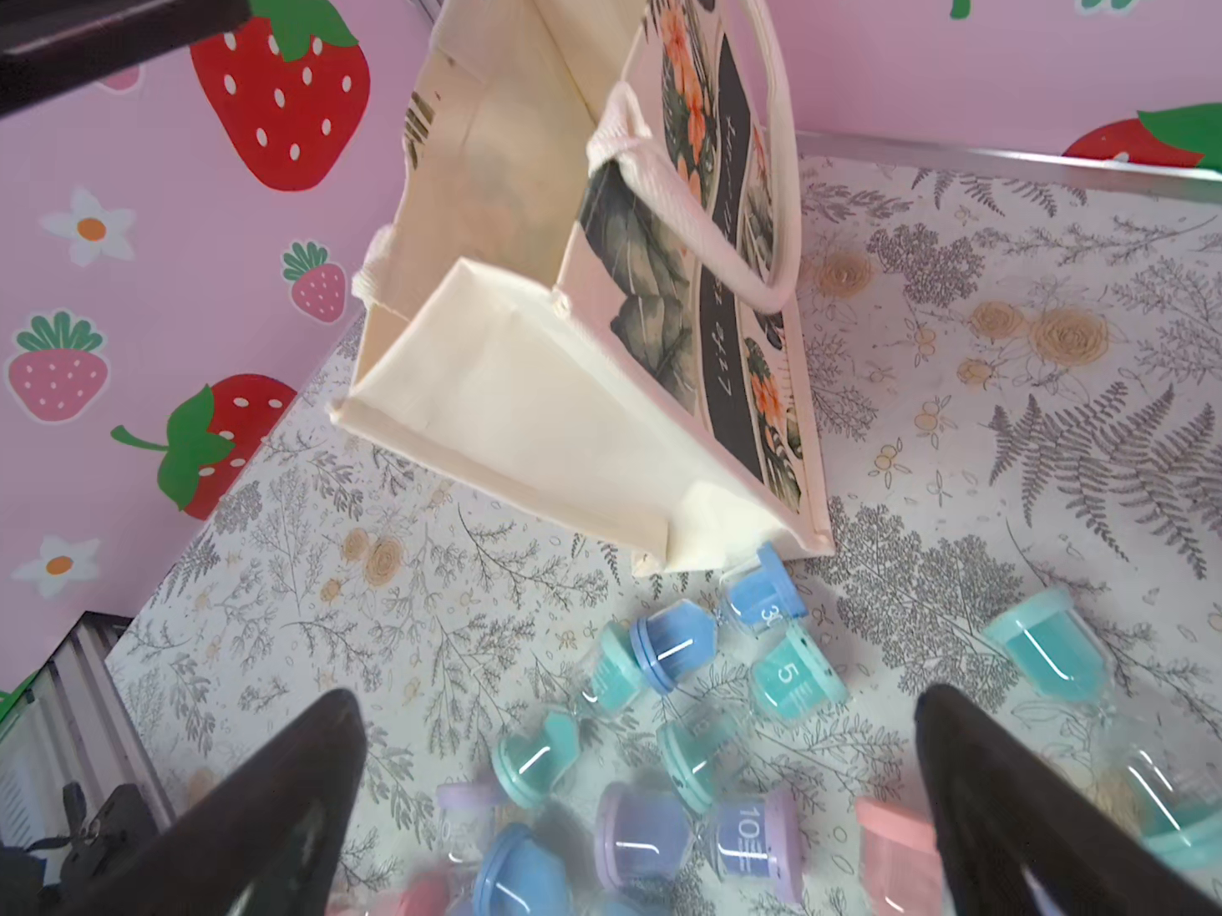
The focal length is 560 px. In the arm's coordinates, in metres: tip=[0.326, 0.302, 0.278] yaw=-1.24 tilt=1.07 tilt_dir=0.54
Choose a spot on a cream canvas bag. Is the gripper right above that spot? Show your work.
Cream canvas bag: pixel (625, 152)
Going straight down, the gripper lands at: (809, 773)
Offset right in the picture ≈ -0.006 m
Offset up in the picture ≈ 0.147 m
Picture right, in the arm's axes = (cos(yaw), sin(yaw)) = (cos(-1.24), sin(-1.24)) = (0.325, -0.946)
Picture up, in the arm's axes = (-sin(yaw), cos(yaw)) = (0.946, 0.325)
Move = offset right * picture right + offset up * picture up = -0.006 * (0.325, -0.946) + 0.147 * (0.946, 0.325) = (0.137, 0.053) m
Target = tip + move = (0.326, 0.302) + (0.137, 0.053) = (0.463, 0.355) m
Length of the move = sqrt(0.137^2 + 0.053^2) = 0.147 m
Lined up (within 0.02 m)? 0.147 >= 0.02, so no
